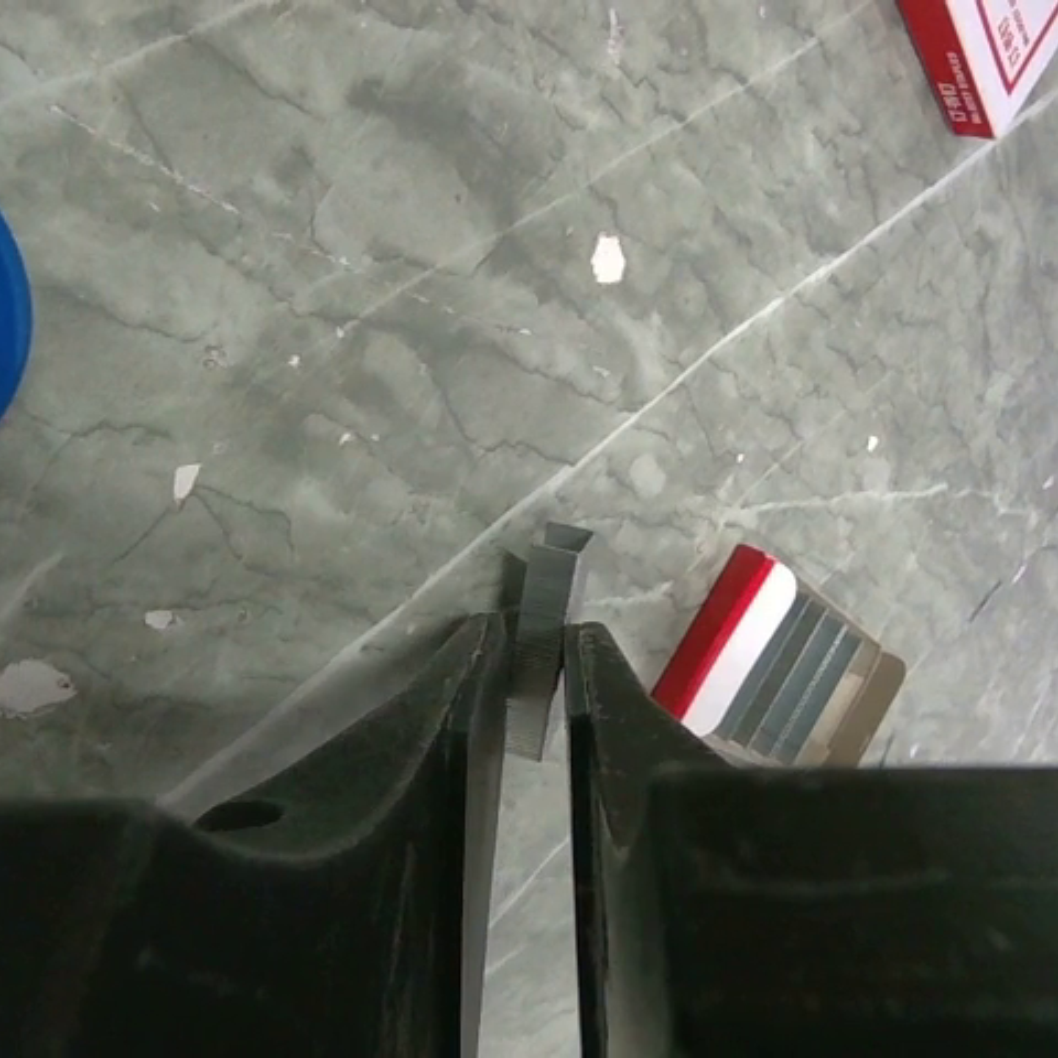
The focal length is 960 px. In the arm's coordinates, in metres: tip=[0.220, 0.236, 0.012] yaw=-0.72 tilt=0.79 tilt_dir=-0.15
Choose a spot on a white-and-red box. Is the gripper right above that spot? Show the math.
White-and-red box: pixel (979, 82)
Spot straight below the gripper: (519, 632)
Gap right in the picture ≈ 0.105 m
Gap up in the picture ≈ 0.076 m
Picture right, in the arm's axes = (cos(yaw), sin(yaw)) = (cos(-0.72), sin(-0.72)) = (0.752, -0.659)
Picture up, in the arm's axes = (-sin(yaw), cos(yaw)) = (0.659, 0.752)
Move = gap right × picture right + gap up × picture up = 0.105 × (0.752, -0.659) + 0.076 × (0.659, 0.752) = (0.129, -0.012) m
Target = tip + move = (0.220, 0.236) + (0.129, -0.012) = (0.349, 0.224) m
Length of the move = √(0.129² + (-0.012)²) = 0.130 m
Lined up (within 0.02 m)? 0.130 ≥ 0.02, so no
